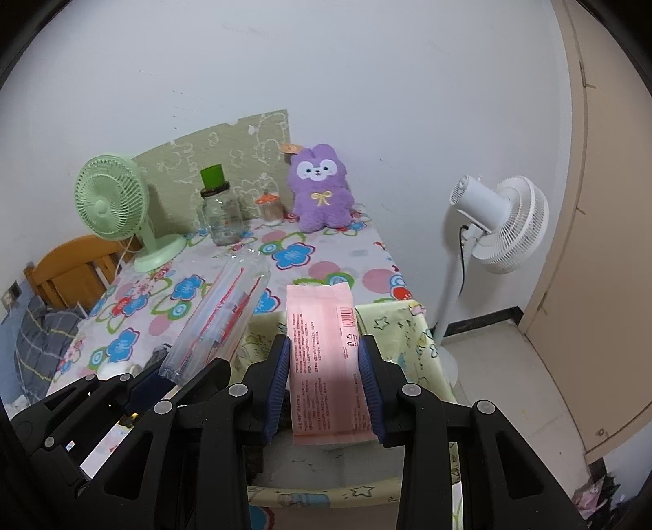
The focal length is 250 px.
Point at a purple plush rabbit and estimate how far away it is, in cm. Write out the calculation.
Pixel: (318, 175)
Endpoints: (293, 192), (347, 183)
Size in the image = √((347 − 293)² + (192 − 183)²) = 55 px
True size ≈ 12.3 cm
Distance = focal length × true size / size in the image = 250 × 12.3 / 55 = 55.9 cm
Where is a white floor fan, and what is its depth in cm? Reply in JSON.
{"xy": [508, 217], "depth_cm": 49.7}
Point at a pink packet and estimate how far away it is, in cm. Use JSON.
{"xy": [327, 392], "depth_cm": 11.0}
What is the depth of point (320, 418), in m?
0.103
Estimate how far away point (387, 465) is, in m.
0.169
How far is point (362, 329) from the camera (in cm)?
21.8
